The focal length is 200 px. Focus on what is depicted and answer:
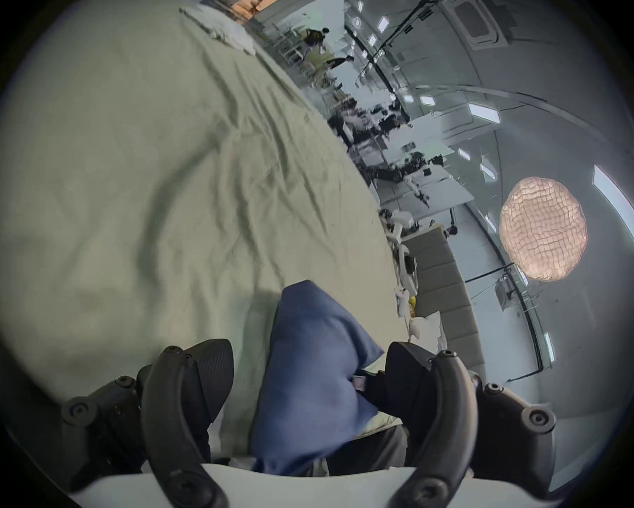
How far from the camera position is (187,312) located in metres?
0.110

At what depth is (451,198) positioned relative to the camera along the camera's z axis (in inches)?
102.85

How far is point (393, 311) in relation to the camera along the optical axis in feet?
2.021

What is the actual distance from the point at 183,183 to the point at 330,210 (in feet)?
0.989

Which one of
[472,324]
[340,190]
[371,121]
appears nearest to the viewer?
[340,190]

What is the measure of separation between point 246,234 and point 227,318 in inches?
3.28

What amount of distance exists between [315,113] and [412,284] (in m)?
0.904

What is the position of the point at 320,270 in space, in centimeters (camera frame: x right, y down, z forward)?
(0.5, 2.4, 28.1)

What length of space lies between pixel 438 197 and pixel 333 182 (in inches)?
125.48

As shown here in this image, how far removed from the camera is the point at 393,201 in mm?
3614

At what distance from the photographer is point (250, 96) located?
281 millimetres

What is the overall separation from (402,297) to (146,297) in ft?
2.559

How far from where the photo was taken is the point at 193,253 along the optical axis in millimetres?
129

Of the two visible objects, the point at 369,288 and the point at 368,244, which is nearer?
the point at 369,288

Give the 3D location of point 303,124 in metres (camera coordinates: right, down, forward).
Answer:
(-0.035, -0.370, 0.482)

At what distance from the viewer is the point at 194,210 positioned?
139 mm

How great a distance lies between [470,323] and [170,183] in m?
1.205

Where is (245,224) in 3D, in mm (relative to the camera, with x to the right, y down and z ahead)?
(-71, -30, 185)

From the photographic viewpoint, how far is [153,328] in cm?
8.5

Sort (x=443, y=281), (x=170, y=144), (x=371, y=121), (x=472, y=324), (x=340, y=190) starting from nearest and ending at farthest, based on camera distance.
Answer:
(x=170, y=144) < (x=340, y=190) < (x=472, y=324) < (x=443, y=281) < (x=371, y=121)

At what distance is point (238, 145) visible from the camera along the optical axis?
212mm

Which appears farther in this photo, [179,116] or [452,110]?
[452,110]

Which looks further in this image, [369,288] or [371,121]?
[371,121]
